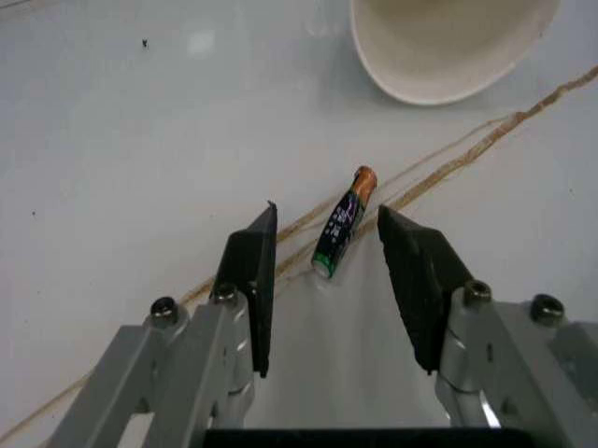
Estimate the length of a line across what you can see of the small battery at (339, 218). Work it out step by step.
Actual size ≈ 1.3 cm
Edges: (330, 214), (357, 228)
Apparent size = √((357 - 330)² + (228 - 214)²) = 30 px
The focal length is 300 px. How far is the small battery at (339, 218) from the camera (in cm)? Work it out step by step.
Depth = focal length × actual size / apparent size = 300 × 1.3 / 30 = 13.0 cm
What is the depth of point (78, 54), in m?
0.236
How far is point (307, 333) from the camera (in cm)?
12.0
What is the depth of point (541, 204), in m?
0.135
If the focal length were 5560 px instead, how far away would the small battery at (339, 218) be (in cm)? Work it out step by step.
Depth = focal length × actual size / apparent size = 5560 × 1.3 / 30 = 240.9 cm
